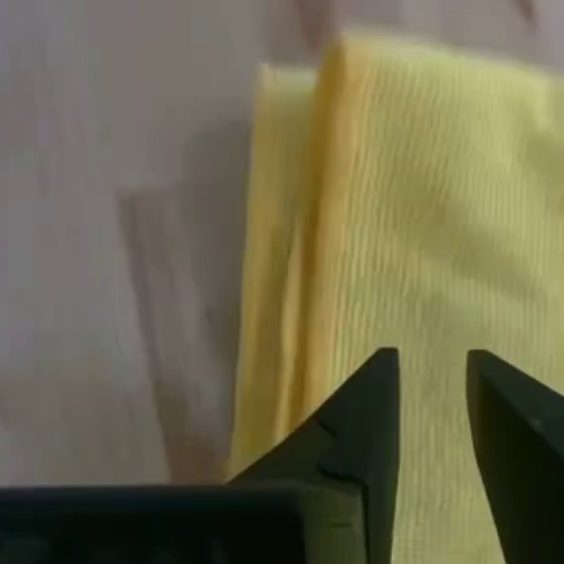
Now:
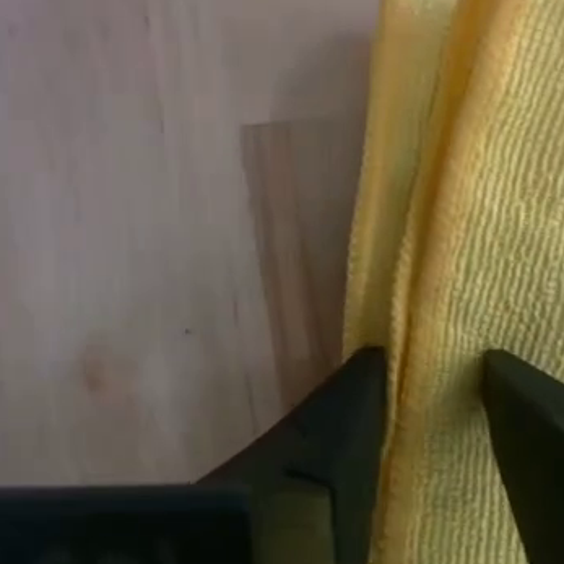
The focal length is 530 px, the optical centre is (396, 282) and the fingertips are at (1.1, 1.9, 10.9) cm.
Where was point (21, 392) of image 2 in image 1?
out of view
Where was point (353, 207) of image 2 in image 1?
[242, 256]
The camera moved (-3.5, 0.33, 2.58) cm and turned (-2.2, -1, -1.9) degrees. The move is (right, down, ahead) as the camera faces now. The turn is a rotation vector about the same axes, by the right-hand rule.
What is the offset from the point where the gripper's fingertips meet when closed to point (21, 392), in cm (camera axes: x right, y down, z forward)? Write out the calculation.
Same point in image 1: out of view, so can't triangulate
Depth by eye ≈ 9.9 cm
Right of the camera = (x − centre x) × depth ÷ focal length = (21 − 396) × 9.9 ÷ 530 = -7.0 cm
Down from the camera = (y − centre y) × depth ÷ focal length = (392 − 282) × 9.9 ÷ 530 = 2.1 cm
From the fingertips = (right, down, depth) − fingertips = (-7.0, 2.1, 9.9) − (1.1, 1.9, 10.9) = (-8.1, 0.2, -1.0) cm
Between the fingers? no
